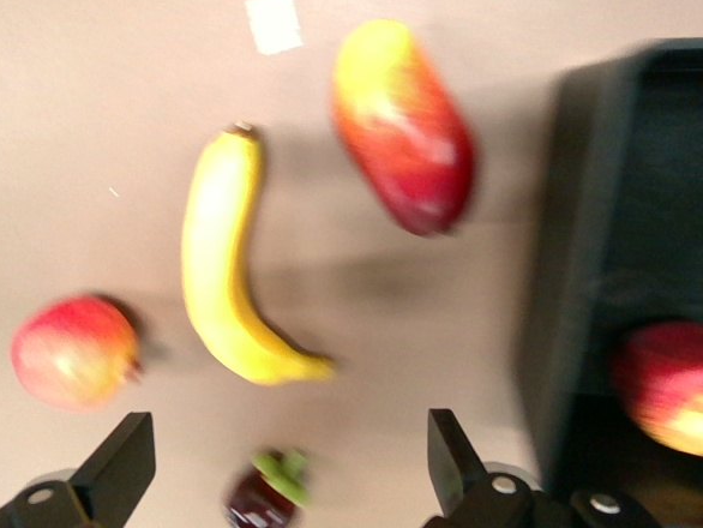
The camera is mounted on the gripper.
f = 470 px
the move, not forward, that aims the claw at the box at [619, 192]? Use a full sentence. Aiming the tool tip at the box without moving forward requires 19.1 centimetres right and 8.4 centimetres up.
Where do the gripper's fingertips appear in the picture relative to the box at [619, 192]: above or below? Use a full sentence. In the picture, the gripper's fingertips are below the box at [619, 192].
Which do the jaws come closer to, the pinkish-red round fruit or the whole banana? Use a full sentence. Of the pinkish-red round fruit and the whole banana, the fingers are closer to the whole banana.
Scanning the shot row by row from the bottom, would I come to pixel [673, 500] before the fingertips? Yes.
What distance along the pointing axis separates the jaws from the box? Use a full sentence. Along the gripper's pointing direction, the box lies ahead of the fingertips by 12.5 centimetres.
